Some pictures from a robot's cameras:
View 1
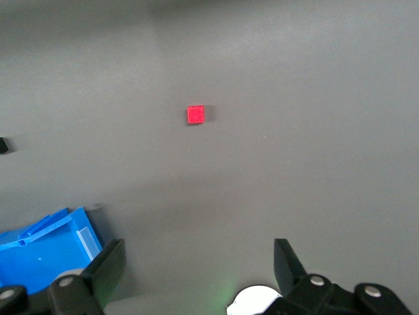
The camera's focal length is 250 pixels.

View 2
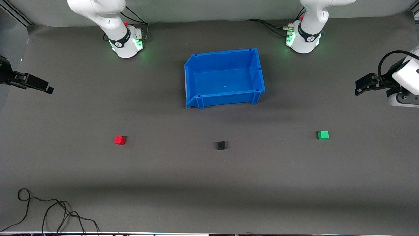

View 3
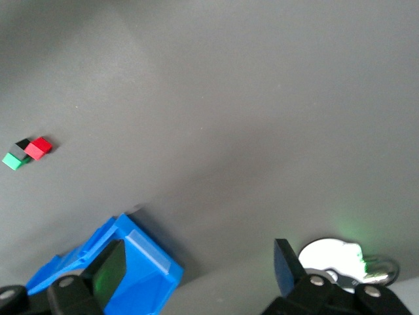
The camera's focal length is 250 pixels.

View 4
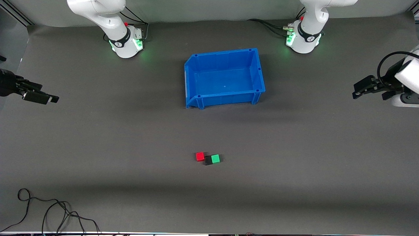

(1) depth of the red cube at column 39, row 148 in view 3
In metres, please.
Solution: 0.606 m
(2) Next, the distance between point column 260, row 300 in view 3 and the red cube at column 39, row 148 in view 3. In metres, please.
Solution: 0.788 m
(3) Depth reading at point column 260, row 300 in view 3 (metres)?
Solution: 0.825 m
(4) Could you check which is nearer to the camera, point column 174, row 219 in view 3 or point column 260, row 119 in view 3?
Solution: point column 260, row 119 in view 3
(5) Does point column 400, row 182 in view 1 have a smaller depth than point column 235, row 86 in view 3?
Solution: no
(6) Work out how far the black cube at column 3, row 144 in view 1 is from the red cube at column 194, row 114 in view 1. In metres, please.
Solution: 0.495 m
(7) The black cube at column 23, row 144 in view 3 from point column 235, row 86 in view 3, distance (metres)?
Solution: 0.534 m
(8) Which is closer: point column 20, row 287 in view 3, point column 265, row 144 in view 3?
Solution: point column 20, row 287 in view 3
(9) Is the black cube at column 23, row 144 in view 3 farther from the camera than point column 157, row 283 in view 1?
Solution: no
